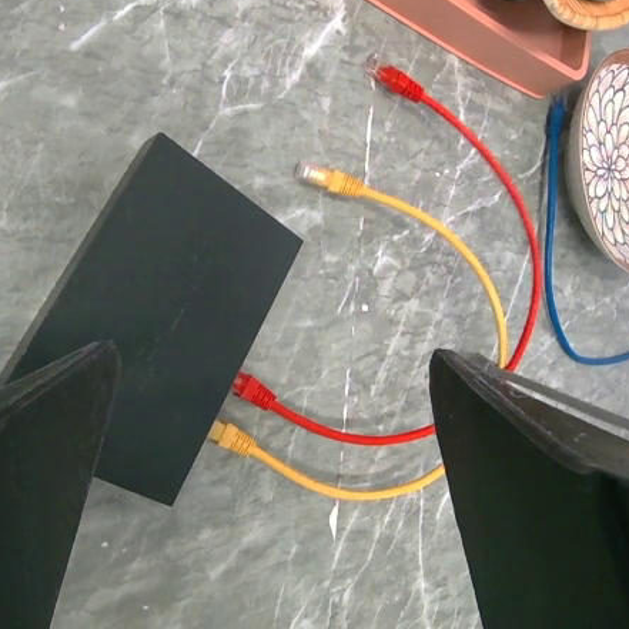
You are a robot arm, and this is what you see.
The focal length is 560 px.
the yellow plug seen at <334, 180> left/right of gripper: right
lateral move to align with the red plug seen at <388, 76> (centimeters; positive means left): -6.7
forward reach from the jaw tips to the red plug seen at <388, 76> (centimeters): 27.2
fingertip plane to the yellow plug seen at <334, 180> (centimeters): 19.7
